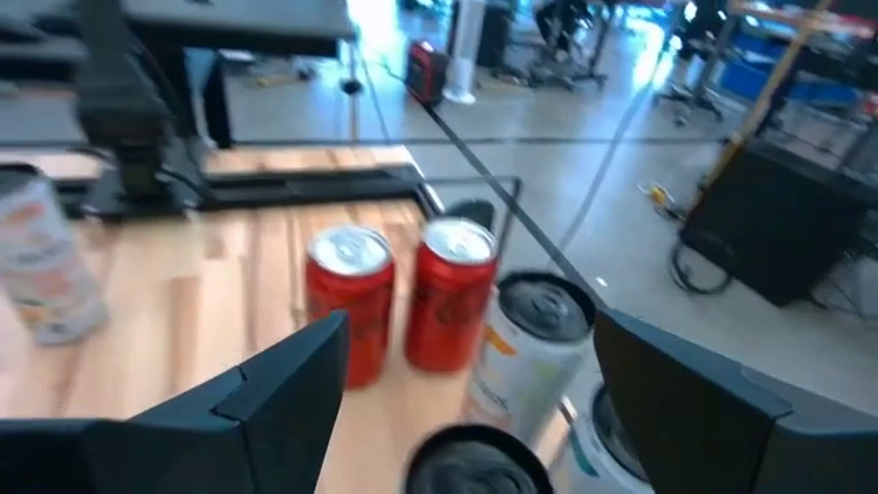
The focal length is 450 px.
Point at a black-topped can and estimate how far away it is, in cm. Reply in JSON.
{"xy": [471, 460], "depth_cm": 16.5}
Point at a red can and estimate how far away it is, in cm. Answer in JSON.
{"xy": [349, 268], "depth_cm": 28.7}
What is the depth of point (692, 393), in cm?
7.2
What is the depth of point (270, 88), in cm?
325.0
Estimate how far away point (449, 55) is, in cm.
351.3
